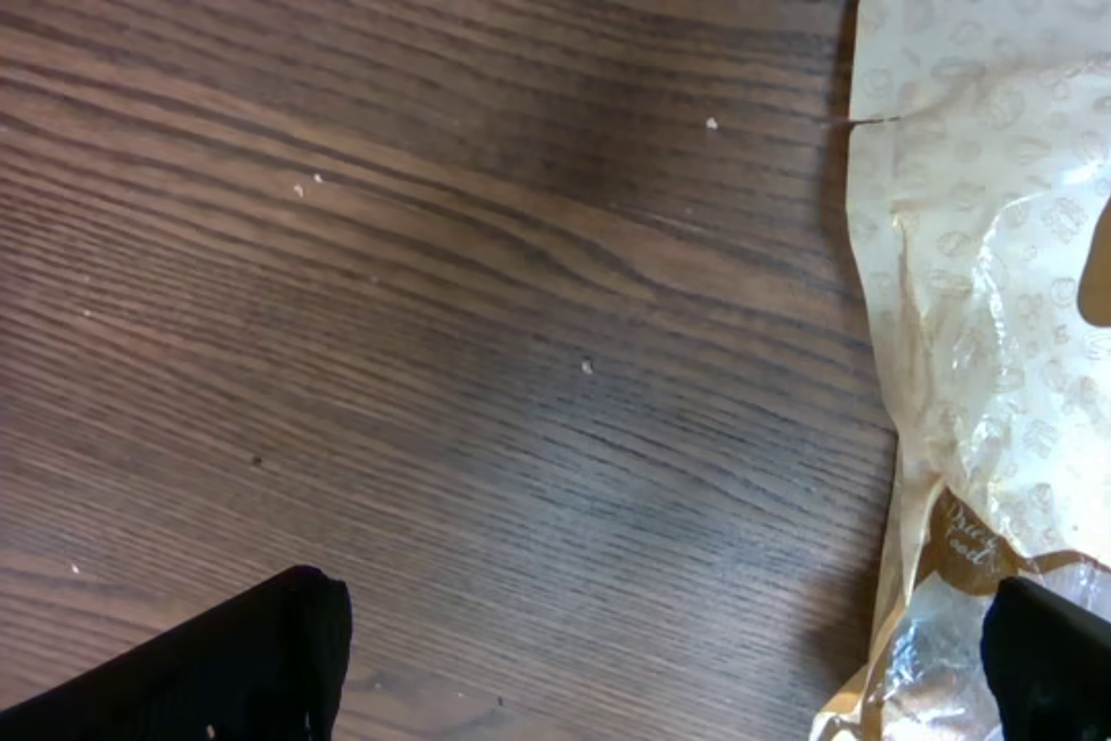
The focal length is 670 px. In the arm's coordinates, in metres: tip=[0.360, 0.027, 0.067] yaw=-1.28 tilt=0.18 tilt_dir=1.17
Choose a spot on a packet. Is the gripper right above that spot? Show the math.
Packet: at (1083, 140)
Going straight down, the gripper lands at: (695, 407)
Error right in the image ≈ 0.065 m
Error up in the image ≈ 0.064 m
Image right, in the arm's axes = (cos(yaw), sin(yaw)) = (cos(-1.28), sin(-1.28)) = (0.287, -0.958)
Image up, in the arm's axes = (-sin(yaw), cos(yaw)) = (0.958, 0.287)
Move = error right × image right + error up × image up = 0.065 × (0.287, -0.958) + 0.064 × (0.958, 0.287) = (0.080, -0.044) m
Goal = tip + move = (0.360, 0.027) + (0.080, -0.044) = (0.440, -0.017) m
Distance to move = √(0.080² + (-0.044)²) = 0.091 m
Lined up (within 0.02 m)? 0.091 ≥ 0.02, so no
